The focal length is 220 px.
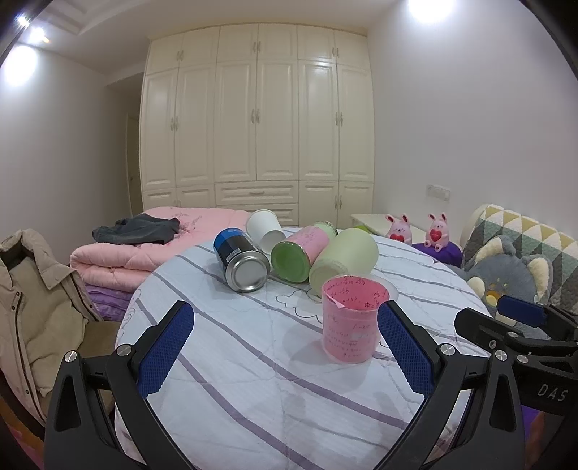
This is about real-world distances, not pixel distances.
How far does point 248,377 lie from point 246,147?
2.02 metres

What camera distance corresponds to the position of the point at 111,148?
2376 mm

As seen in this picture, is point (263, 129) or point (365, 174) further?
point (365, 174)

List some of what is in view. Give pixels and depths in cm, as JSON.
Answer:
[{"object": "pink cup", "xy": [349, 325], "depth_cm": 16.1}, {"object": "striped cloth", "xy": [253, 380], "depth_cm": 16.0}]

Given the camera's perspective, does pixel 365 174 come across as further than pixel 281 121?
Yes

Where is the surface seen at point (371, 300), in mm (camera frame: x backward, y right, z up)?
(-197, 84, -60)

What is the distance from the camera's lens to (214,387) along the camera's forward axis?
0.15 metres

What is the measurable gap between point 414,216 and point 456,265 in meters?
0.85

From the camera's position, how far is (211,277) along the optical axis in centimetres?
33.6

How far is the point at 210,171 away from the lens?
6.377 feet

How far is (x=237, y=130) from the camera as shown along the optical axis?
1855mm

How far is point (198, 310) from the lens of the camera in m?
0.25

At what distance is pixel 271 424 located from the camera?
119 millimetres

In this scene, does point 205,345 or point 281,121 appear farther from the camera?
point 281,121

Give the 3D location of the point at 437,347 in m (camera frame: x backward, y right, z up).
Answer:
(-0.062, 0.058, -0.042)

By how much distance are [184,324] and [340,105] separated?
2299mm

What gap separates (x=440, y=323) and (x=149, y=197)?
2.37 m

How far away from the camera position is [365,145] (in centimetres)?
201.2
